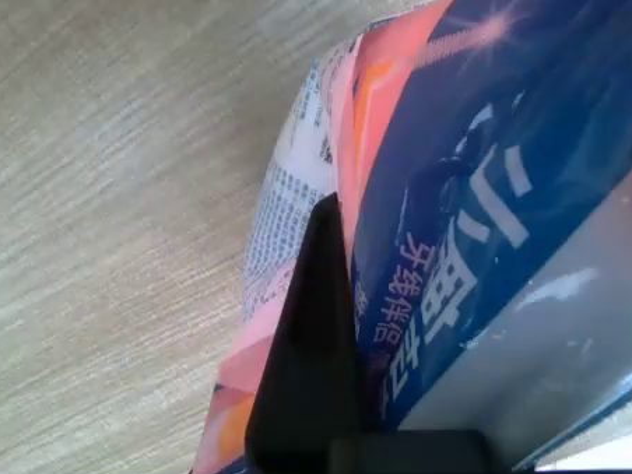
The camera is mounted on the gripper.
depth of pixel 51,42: 20 cm.
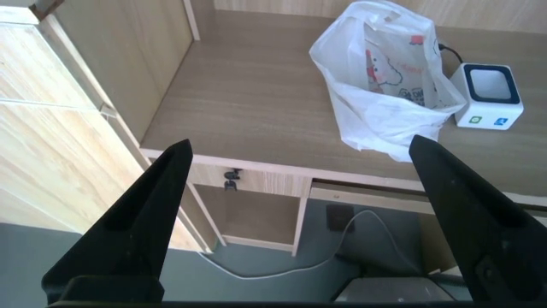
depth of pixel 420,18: 55 cm.
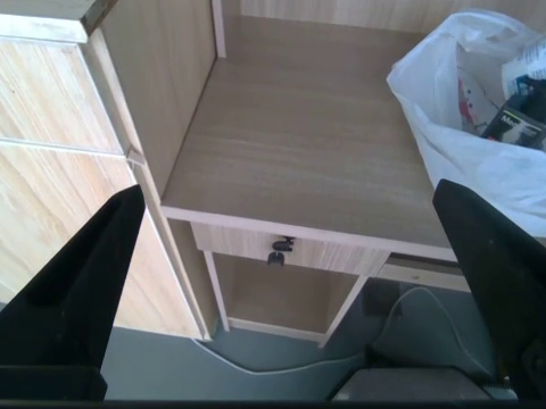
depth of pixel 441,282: 59 cm.
